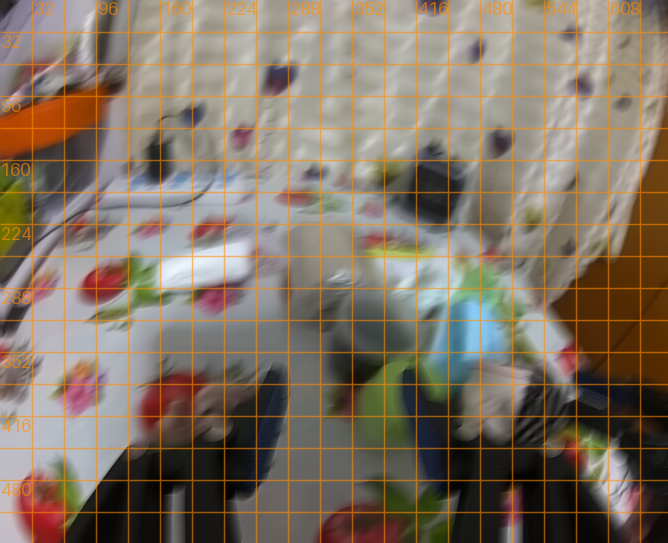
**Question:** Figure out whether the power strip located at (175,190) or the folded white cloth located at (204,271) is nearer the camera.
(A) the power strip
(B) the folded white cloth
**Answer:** B

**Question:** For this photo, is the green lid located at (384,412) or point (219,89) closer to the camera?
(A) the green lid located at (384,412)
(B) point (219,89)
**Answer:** A

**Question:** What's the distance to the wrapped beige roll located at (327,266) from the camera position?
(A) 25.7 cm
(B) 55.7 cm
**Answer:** A

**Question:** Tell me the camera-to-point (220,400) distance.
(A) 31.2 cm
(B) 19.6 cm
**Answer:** B

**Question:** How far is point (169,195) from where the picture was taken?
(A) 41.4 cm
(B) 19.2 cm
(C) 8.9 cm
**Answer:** A

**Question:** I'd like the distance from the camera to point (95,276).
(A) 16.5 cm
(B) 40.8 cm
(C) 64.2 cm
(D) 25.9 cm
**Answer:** D

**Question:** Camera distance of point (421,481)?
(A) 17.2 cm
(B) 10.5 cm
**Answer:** A

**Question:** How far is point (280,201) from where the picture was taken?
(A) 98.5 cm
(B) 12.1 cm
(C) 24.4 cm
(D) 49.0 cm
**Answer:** D

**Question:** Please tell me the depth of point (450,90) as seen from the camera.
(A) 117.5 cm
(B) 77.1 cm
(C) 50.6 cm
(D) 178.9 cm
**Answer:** C

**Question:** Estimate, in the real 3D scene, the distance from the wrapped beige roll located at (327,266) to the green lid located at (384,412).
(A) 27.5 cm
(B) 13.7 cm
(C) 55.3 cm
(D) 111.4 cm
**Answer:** B

